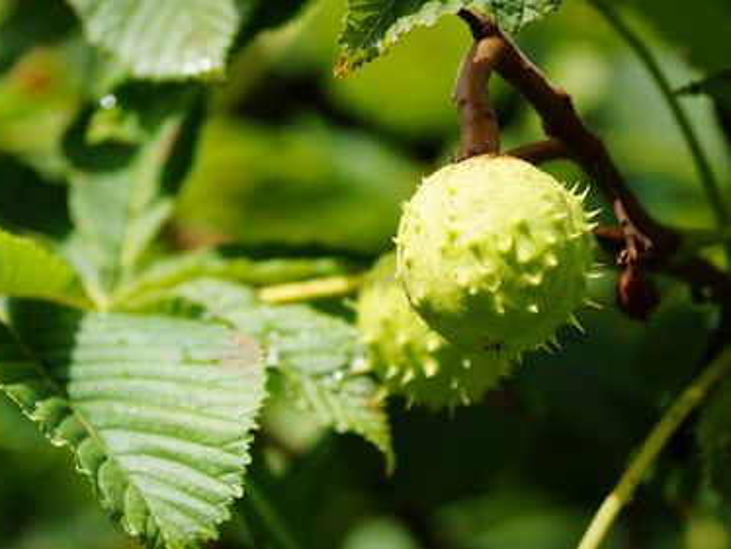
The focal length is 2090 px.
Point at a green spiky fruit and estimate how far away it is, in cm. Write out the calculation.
Pixel: (495, 254)
Endpoints: (434, 174), (554, 337)
Span in pixels = sqrt((554 - 434)^2 + (337 - 174)^2) = 202 px
Physical span: about 4.8 cm
Depth = focal length * physical span / span in pixels = 2090 * 4.8 / 202 = 49.7 cm
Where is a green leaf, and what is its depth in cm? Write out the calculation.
Pixel: (305, 356)
Endpoints: (196, 280), (393, 454)
Span in pixels = sqrt((393 - 196)^2 + (454 - 280)^2) = 263 px
Physical span: about 7.3 cm
Depth = focal length * physical span / span in pixels = 2090 * 7.3 / 263 = 58.0 cm
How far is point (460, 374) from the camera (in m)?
0.572
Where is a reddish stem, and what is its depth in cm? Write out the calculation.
Pixel: (575, 141)
Endpoints: (468, 10), (665, 256)
Span in pixels = sqrt((665 - 468)^2 + (256 - 10)^2) = 315 px
Physical span: about 8.0 cm
Depth = focal length * physical span / span in pixels = 2090 * 8.0 / 315 = 53.1 cm
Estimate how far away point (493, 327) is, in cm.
50.7
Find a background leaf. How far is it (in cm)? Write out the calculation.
Pixel: (129, 182)
Endpoints: (92, 294), (165, 88)
Span in pixels = sqrt((165 - 92)^2 + (294 - 88)^2) = 219 px
Physical span: about 6.9 cm
Depth = focal length * physical span / span in pixels = 2090 * 6.9 / 219 = 65.8 cm
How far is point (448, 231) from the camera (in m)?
0.502
